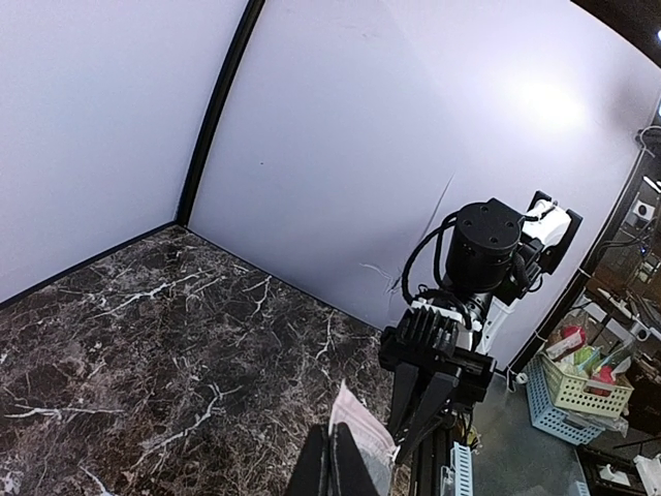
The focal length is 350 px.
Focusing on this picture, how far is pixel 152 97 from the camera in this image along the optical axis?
2.028ft

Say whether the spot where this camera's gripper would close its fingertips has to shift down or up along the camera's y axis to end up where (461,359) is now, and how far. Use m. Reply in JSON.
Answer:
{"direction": "down", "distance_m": 0.034}

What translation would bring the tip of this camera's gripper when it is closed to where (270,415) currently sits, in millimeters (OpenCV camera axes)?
(-82, 200, 405)

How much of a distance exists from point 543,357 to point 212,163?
1.036 meters

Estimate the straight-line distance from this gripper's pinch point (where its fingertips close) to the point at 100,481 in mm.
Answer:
392

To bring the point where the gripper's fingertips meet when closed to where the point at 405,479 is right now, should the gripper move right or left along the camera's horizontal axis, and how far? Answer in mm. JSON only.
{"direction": "right", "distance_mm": 128}

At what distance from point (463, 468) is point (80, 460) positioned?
59.4cm

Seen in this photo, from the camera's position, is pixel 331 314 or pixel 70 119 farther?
pixel 331 314

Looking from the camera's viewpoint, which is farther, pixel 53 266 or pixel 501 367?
pixel 501 367

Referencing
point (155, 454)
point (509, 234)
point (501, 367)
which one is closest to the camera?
point (509, 234)

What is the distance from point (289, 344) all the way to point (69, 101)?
1.926 ft

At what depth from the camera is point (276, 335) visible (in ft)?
2.210

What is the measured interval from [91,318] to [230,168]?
531 mm

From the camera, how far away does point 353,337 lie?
769mm

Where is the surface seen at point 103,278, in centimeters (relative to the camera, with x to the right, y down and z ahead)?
(-41.8, 5.5, 59.0)

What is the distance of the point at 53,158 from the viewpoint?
447 mm

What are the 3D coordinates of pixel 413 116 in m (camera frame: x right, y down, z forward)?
(0.204, -0.296, 0.733)

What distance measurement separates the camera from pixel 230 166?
2.916 ft

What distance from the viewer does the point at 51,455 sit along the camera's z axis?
28.4cm

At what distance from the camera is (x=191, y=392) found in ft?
1.562

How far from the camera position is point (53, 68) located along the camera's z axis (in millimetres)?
365

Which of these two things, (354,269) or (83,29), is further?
(354,269)

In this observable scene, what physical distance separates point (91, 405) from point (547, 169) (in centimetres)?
96.0

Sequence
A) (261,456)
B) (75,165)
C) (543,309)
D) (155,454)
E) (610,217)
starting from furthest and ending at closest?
(543,309), (610,217), (75,165), (261,456), (155,454)

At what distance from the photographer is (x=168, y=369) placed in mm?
492

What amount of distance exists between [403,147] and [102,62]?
24.88 inches

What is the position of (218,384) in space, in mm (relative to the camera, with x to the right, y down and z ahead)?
(-161, 210, 509)
